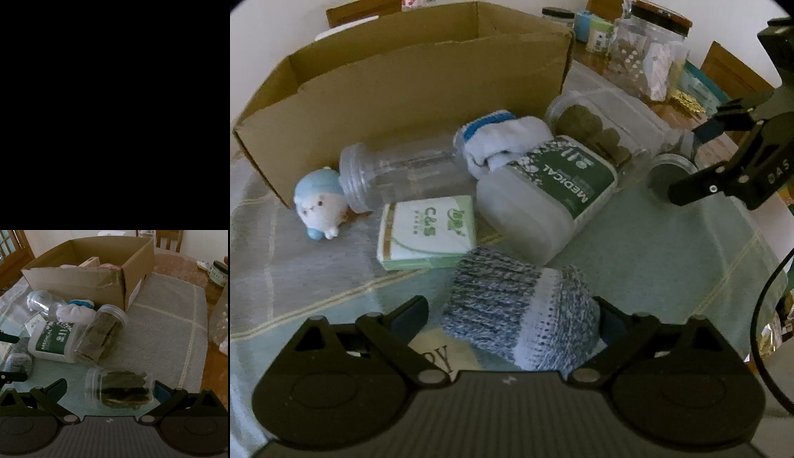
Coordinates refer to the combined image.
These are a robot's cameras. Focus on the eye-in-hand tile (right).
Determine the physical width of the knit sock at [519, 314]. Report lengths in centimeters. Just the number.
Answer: 5
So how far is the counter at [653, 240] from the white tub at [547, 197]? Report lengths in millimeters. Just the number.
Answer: 104
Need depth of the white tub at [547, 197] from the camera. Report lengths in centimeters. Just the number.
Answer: 15
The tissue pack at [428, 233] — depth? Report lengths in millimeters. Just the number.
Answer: 159
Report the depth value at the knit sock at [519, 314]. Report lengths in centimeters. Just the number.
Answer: 12
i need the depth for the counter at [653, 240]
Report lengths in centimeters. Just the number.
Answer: 19
